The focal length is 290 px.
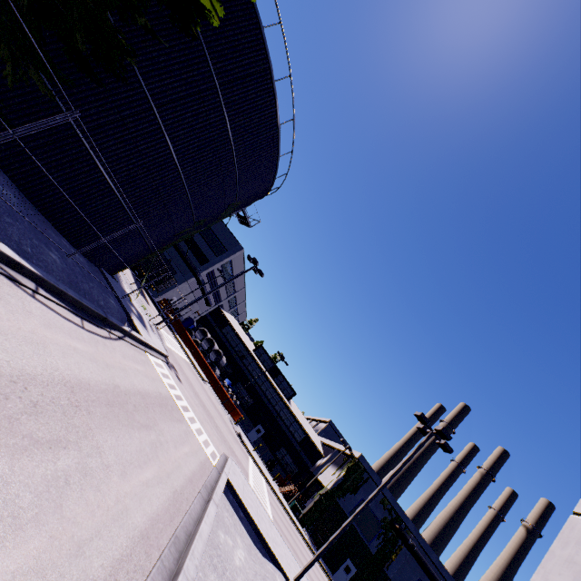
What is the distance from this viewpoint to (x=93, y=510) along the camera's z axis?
4.48m

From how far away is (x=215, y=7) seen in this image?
10.2 metres

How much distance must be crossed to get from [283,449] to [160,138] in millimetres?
45090

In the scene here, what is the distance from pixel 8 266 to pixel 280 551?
16225 millimetres

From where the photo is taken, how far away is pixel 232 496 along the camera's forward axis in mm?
13203

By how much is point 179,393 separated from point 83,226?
9.91 metres

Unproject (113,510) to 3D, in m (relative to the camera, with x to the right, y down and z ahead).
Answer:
(-3.00, 3.74, 4.94)

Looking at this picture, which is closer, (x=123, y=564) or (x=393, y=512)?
(x=123, y=564)

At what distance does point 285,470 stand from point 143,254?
3982 cm

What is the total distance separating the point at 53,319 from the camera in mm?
7309

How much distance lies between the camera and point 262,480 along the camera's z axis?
2873 centimetres

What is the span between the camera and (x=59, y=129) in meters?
11.0

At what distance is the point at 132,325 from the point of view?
1543 cm

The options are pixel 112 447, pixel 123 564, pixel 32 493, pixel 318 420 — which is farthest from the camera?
pixel 318 420

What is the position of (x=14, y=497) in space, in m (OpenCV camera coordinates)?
(-3.24, 2.44, 3.42)

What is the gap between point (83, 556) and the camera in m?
3.81

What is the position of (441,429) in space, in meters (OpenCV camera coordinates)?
(7.80, 7.20, 15.00)

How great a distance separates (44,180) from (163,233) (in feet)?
20.8

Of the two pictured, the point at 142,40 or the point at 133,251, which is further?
the point at 133,251

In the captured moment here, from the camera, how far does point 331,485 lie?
3581 cm

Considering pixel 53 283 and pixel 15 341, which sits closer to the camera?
pixel 15 341

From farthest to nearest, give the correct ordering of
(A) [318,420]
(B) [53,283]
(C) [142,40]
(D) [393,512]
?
1. (A) [318,420]
2. (D) [393,512]
3. (C) [142,40]
4. (B) [53,283]

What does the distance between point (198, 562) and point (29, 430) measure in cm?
425
